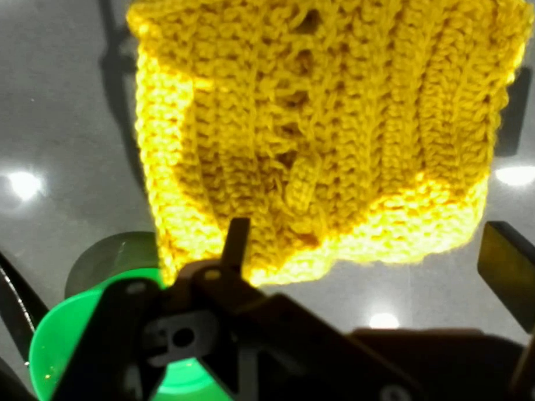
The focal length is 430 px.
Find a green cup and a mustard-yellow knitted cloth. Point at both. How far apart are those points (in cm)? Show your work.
Green cup: at (188, 384), depth ≈ 28.5 cm
Mustard-yellow knitted cloth: at (321, 95), depth ≈ 18.0 cm
Difference across the image ≈ 18.7 cm
Depth difference = 28.5 − 18.0 = 10.5 cm
Total distance = √(difference across the image² + depth difference²) = √(18.7² + 10.5²) = 21.4 cm
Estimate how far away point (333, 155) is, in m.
0.193
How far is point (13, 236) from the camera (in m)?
0.270
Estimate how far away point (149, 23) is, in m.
0.181
